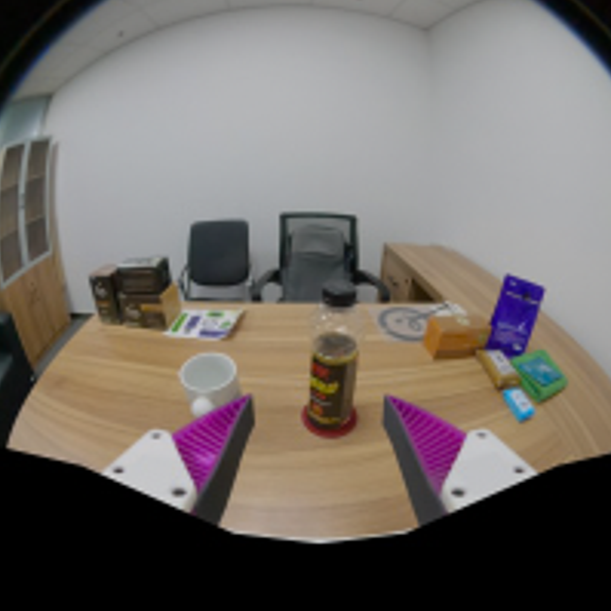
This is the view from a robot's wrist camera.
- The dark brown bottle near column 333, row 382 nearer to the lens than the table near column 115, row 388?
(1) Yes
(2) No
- (1) Yes
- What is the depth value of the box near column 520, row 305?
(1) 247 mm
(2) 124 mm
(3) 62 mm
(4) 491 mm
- (4) 491 mm
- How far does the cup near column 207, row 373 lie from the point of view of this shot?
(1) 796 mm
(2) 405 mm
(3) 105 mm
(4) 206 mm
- (2) 405 mm
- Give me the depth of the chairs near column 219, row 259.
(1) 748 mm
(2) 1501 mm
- (2) 1501 mm
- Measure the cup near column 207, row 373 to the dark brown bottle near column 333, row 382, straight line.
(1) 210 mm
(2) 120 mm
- (1) 210 mm
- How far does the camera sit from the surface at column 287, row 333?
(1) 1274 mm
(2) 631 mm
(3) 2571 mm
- (2) 631 mm
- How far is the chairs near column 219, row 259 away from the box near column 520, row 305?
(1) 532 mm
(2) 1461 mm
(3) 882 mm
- (2) 1461 mm
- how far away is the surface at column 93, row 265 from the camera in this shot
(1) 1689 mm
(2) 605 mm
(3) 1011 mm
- (1) 1689 mm
